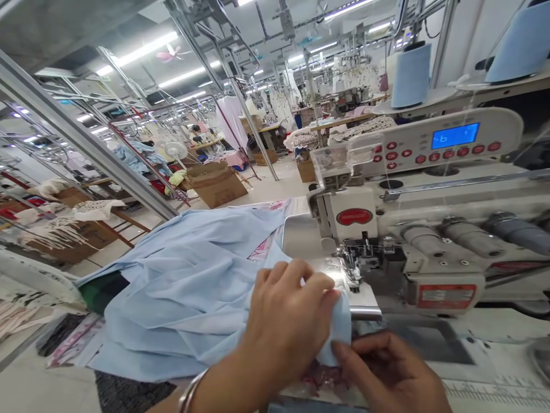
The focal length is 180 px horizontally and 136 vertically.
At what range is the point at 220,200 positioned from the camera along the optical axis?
237.0 centimetres

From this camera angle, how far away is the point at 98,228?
2.132 metres

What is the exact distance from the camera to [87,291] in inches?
15.98

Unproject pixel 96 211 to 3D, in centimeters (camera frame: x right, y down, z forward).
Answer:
(-144.3, 5.4, 144.0)

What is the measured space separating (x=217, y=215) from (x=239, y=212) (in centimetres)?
6.9

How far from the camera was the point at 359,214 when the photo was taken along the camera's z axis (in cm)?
17.8

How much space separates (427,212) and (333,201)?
0.088 meters

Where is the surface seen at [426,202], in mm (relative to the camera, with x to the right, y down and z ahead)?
(149, -6, 178)

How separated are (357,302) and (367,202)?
14.5cm

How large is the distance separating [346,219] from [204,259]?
0.350 m

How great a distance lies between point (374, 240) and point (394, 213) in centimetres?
4.1

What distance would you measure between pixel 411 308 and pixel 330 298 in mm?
127

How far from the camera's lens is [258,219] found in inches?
19.77

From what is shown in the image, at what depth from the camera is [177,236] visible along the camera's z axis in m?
0.495

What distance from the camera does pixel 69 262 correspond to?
2.070 m

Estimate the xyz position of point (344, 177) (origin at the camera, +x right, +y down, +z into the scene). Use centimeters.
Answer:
(5.7, -3.1, 14.6)

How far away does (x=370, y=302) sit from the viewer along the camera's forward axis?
0.637ft

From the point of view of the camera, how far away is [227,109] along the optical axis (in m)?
2.710
